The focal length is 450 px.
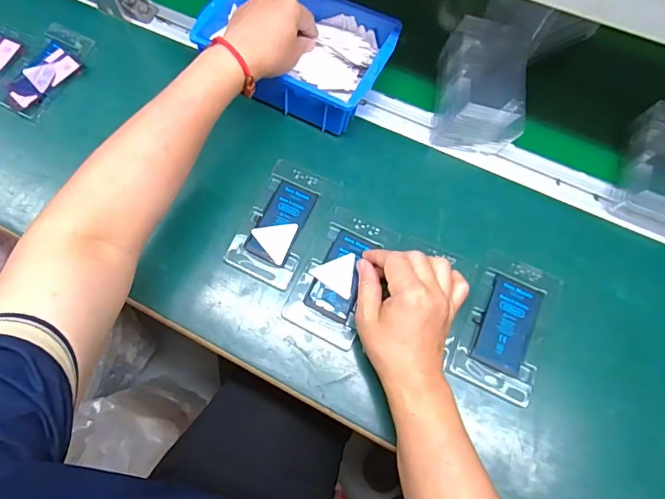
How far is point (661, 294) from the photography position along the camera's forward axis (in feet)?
1.596

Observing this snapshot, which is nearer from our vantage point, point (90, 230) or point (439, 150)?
point (90, 230)

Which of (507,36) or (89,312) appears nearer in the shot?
(89,312)

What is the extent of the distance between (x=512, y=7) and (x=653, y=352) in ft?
1.274

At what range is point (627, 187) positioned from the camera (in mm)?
499

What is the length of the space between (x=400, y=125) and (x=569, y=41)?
24.6 centimetres

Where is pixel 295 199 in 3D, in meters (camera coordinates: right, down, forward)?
(-0.042, -0.055, 0.476)

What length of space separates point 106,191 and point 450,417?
32.7cm

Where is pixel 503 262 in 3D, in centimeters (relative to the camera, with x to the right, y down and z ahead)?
(16.5, 1.0, 47.6)

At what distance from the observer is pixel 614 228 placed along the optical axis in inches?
20.10

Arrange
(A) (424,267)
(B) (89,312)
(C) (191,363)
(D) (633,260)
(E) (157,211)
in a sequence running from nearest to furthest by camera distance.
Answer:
(B) (89,312), (E) (157,211), (A) (424,267), (D) (633,260), (C) (191,363)

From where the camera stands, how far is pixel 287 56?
41.7cm

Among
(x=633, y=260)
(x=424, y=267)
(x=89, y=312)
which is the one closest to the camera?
(x=89, y=312)

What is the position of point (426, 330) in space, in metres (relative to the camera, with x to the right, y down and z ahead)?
(0.074, 0.065, 0.391)

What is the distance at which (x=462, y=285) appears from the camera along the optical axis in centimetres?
42.9

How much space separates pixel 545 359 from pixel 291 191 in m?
0.287

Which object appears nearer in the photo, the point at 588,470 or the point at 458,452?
the point at 458,452

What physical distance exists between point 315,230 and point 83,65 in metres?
0.350

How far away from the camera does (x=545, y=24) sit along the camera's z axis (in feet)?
1.636

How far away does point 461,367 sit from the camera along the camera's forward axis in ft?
1.458

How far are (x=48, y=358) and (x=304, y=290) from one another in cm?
24.3

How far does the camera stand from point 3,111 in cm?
47.8

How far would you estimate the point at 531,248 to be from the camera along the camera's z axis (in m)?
0.484
